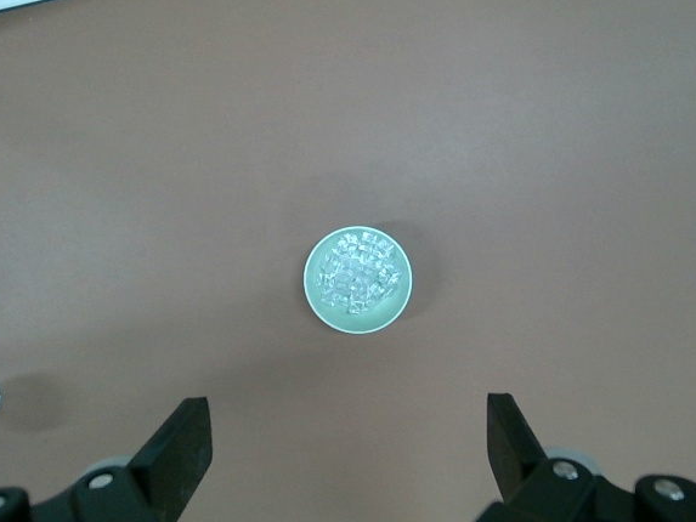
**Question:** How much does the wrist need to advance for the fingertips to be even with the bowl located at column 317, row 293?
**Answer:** Approx. 43.4 cm

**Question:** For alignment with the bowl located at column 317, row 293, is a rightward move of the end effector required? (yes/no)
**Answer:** No

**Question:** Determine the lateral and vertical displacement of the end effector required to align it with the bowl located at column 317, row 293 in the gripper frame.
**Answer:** Left: 6.6 cm and down: 6.8 cm

